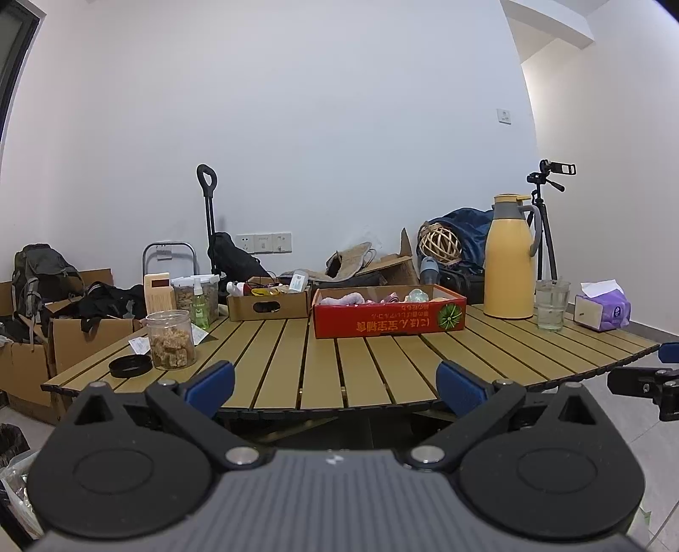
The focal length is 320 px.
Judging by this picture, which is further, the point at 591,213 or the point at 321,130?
the point at 591,213

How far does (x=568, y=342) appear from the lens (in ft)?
1.627

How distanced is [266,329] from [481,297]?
2.184ft

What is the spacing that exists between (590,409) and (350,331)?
587 mm

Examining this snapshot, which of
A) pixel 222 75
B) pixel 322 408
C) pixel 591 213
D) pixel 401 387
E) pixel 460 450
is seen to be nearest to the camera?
pixel 460 450

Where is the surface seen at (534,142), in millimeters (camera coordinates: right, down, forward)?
(1134, -820, 1420)

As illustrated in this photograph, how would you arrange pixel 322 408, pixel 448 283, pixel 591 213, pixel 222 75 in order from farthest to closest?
pixel 591 213 → pixel 222 75 → pixel 448 283 → pixel 322 408

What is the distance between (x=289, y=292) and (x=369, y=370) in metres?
0.404

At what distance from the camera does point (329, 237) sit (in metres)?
1.425

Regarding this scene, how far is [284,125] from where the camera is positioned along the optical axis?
1337 millimetres

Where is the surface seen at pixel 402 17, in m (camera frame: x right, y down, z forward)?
(0.373, -1.503, 1.273)

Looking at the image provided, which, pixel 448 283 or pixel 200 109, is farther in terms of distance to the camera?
pixel 200 109

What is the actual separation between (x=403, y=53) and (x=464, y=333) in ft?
4.879

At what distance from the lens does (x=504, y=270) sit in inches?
27.38

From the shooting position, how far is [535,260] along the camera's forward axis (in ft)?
2.249

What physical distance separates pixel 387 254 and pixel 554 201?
2067 millimetres

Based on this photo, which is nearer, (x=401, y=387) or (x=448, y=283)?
(x=401, y=387)

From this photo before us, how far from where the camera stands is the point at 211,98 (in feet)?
4.208

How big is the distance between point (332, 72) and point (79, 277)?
64.95 inches

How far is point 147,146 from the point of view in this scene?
4.217 feet

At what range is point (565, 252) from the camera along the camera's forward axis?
220.3 cm

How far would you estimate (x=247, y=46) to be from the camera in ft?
4.100

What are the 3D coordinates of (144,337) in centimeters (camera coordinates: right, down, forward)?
(-47.2, 12.8, 67.2)
